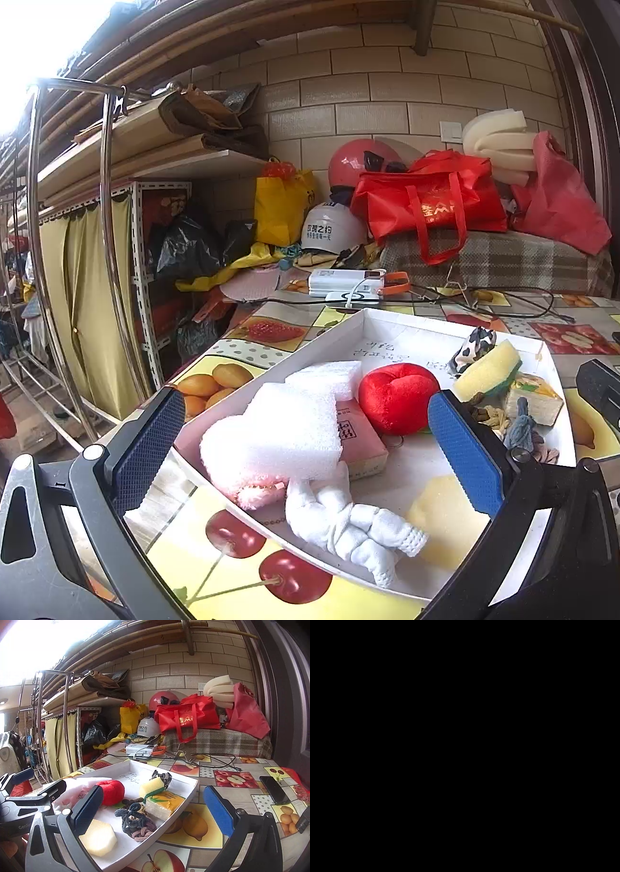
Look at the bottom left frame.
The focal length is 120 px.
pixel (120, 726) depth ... 958 mm
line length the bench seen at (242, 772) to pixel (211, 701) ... 455 mm
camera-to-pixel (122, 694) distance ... 980 mm
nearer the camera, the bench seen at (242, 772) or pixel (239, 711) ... the bench seen at (242, 772)
